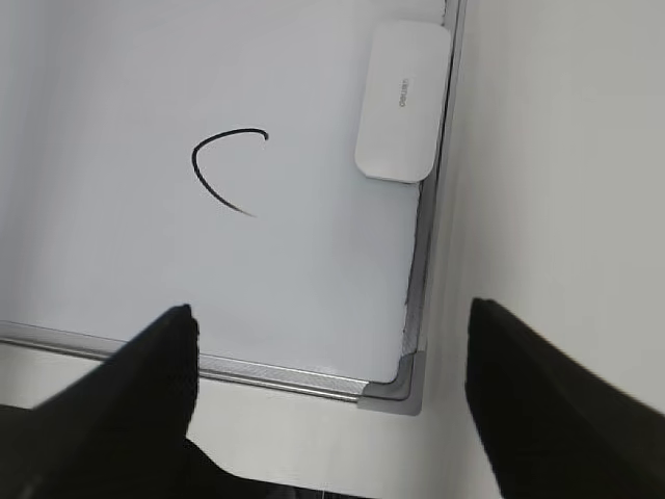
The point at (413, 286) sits 406 mm from the camera.
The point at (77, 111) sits 453 mm from the camera.
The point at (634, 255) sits 406 mm from the camera.
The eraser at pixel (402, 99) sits 429 mm from the camera.
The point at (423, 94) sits 431 mm from the camera.
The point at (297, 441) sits 397 mm from the camera.
